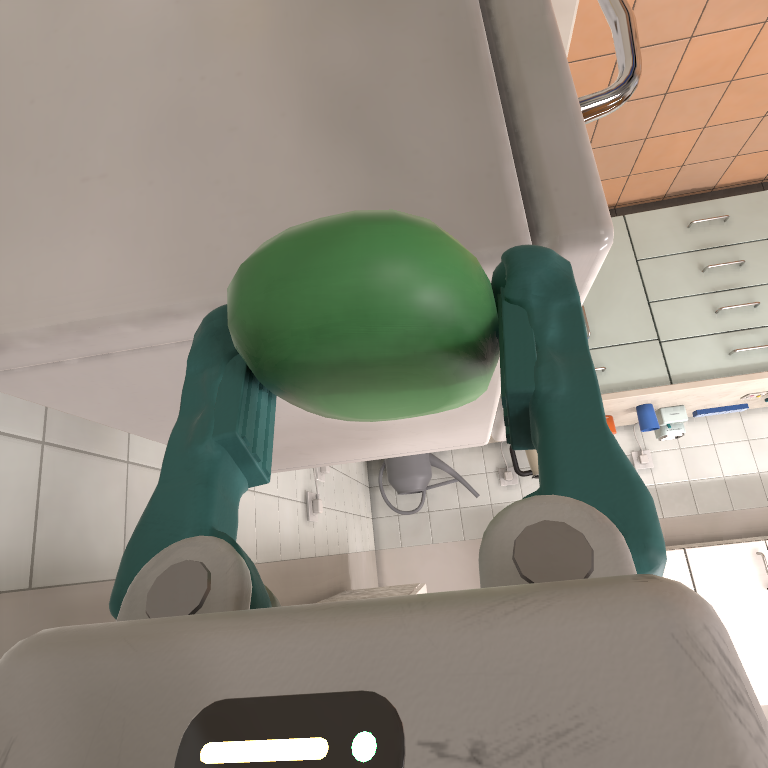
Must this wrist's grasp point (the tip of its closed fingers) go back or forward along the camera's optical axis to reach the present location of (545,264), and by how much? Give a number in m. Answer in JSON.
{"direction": "back", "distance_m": 0.020}

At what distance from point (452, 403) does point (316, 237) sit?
0.060 meters

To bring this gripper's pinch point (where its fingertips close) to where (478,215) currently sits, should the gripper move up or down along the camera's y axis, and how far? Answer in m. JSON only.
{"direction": "up", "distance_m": 0.051}

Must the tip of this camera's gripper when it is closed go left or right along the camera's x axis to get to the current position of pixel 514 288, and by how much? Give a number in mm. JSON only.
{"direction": "right", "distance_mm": 26}

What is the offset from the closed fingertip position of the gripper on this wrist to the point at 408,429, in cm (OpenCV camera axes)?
(2.3, 5.6, 34.3)

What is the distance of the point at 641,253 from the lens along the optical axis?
6.969 feet

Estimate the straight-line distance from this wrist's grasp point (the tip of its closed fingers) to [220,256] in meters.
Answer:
0.123

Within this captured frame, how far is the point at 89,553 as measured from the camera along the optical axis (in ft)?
2.007

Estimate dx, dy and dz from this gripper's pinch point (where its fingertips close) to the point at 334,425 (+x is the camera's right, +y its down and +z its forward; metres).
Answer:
(-0.039, 0.049, 0.299)

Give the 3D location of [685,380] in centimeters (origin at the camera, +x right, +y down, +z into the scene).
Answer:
(112.8, -1.3, 195.7)

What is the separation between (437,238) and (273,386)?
4.3 cm

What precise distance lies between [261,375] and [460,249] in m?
0.043

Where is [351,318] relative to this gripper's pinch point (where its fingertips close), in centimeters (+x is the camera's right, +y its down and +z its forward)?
(-0.4, 0.5, -4.1)

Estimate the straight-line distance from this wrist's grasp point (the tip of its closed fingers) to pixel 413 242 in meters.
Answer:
0.042

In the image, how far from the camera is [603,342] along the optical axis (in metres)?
2.044

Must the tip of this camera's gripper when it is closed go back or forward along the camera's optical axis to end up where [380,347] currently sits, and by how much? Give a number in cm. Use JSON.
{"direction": "back", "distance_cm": 3.5}

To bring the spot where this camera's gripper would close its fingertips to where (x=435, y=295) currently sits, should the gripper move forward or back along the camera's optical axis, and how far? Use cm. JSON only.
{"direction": "back", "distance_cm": 3.9}

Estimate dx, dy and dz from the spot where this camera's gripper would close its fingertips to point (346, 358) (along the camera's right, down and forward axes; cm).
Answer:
(-0.6, 1.1, -3.3)

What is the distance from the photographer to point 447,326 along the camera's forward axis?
86mm

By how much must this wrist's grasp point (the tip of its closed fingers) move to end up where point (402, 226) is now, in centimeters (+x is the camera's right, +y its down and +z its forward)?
(0.4, -0.9, -4.1)
